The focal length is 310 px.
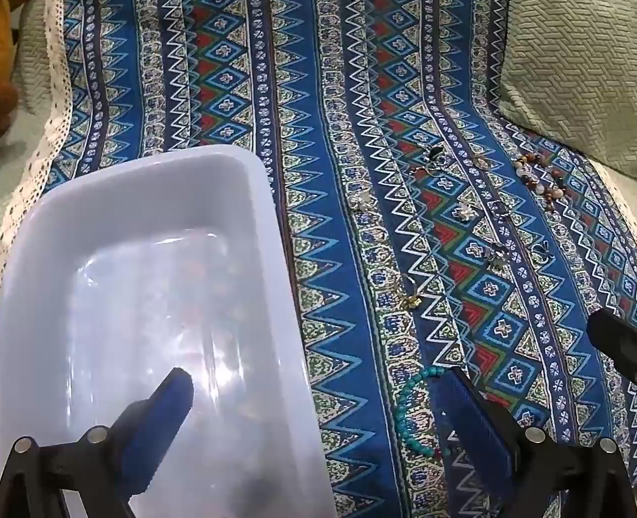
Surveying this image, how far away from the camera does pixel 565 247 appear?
23.3 cm

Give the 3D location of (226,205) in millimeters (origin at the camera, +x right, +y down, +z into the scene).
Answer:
(-70, -42, 225)

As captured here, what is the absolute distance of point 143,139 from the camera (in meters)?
0.288

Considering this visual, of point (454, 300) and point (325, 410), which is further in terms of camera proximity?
point (454, 300)

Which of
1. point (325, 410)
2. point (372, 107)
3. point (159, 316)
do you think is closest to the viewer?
point (325, 410)

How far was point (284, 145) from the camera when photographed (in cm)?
29.9

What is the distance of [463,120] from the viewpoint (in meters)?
0.323

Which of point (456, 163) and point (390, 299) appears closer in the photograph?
point (390, 299)

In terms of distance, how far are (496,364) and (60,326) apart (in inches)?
13.24

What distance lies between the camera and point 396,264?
229mm

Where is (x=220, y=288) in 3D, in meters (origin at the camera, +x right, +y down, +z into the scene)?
(-0.073, 0.021, 0.220)

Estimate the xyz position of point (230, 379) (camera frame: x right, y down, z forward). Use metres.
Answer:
(-0.058, 0.079, 0.185)

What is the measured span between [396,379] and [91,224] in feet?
0.882

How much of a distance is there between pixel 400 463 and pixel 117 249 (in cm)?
27.9

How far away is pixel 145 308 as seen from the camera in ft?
0.678

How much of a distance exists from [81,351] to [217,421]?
0.127 m

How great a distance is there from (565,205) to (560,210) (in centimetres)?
1.6

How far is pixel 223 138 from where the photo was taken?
297mm

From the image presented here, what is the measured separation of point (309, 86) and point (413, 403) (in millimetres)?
328

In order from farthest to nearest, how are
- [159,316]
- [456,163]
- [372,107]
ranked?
[372,107], [456,163], [159,316]

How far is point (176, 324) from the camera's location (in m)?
0.202

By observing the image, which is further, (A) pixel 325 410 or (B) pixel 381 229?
(B) pixel 381 229

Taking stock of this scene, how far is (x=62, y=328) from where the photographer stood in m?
0.178
